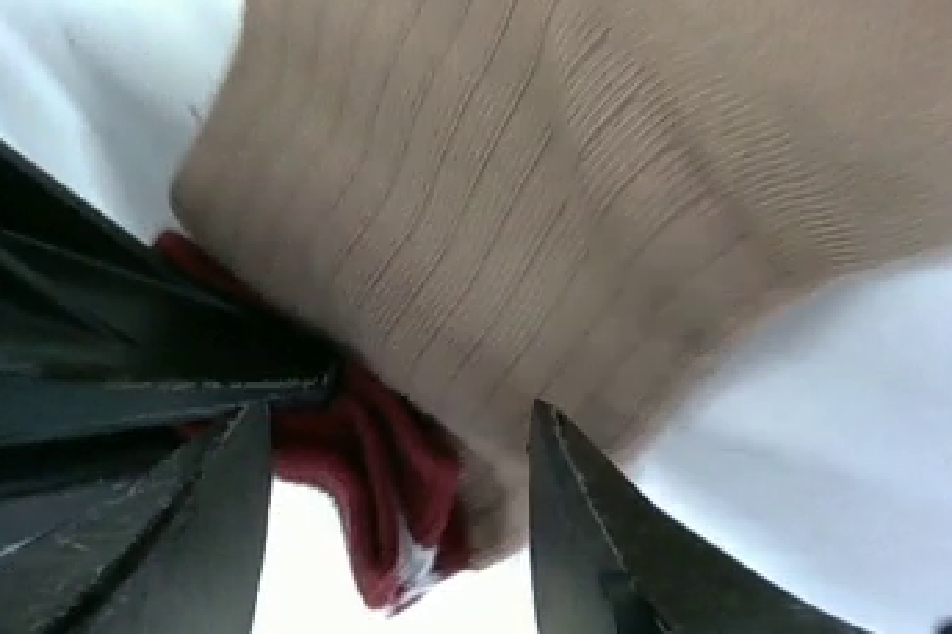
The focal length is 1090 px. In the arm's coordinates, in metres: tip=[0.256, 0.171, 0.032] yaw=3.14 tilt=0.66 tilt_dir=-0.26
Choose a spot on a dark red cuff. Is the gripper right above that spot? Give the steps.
Dark red cuff: at (372, 449)
Going straight down, the gripper lands at: (468, 364)
Error right in the picture ≈ -0.011 m
Error up in the picture ≈ -0.017 m
Picture right, in the arm's axes = (cos(yaw), sin(yaw)) = (cos(3.14), sin(3.14)) = (-1.000, 0.002)
Picture up, in the arm's axes = (-sin(yaw), cos(yaw)) = (-0.002, -1.000)
Move = error right · picture right + error up · picture up = -0.011 · (-1.000, 0.002) + (-0.017) · (-0.002, -1.000) = (0.011, 0.017) m
Target = tip + move = (0.256, 0.171) + (0.011, 0.017) = (0.267, 0.188) m
Length of the move = √(0.011² + 0.017²) = 0.02025 m
Lined up (within 0.02 m)? 0.02025 ≥ 0.02, so no
